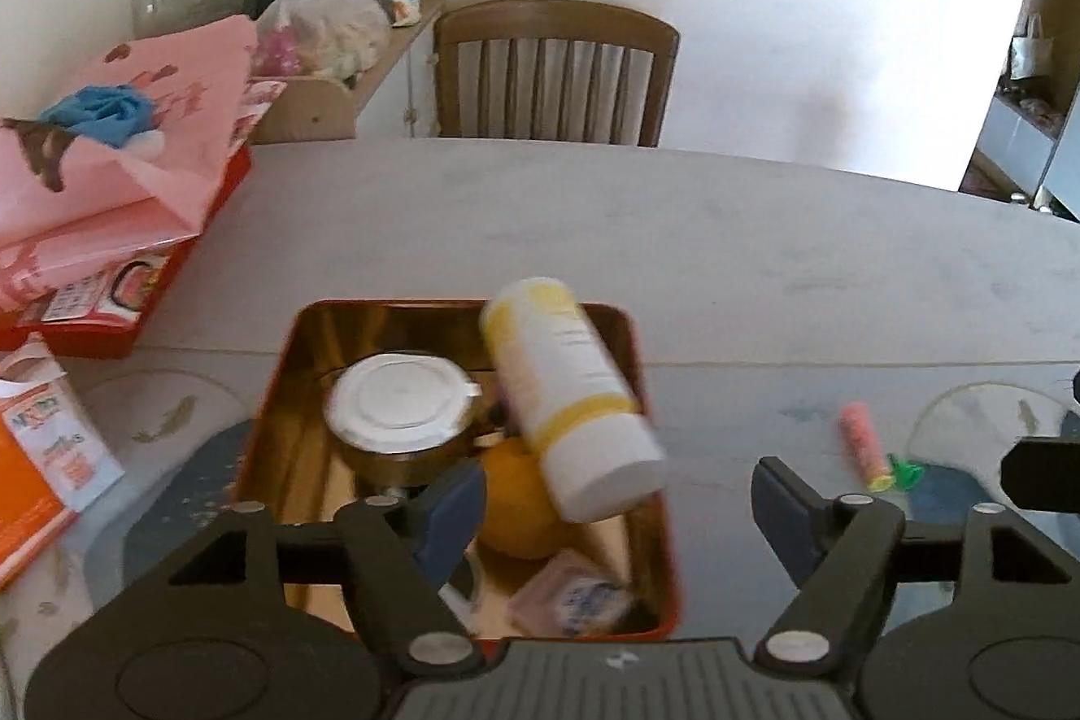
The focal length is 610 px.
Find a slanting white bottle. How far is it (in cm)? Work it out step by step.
Pixel: (574, 407)
Edges: (518, 422), (618, 372)
Apparent size = √((618 - 518)² + (422 - 372)²) = 112 px
True size ≈ 4.5 cm
Distance = focal length · true size / apparent size = 610 · 4.5 / 112 = 24.5 cm
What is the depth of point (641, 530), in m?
0.27
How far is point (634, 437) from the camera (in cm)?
22.4
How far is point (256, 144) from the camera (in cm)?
55.9
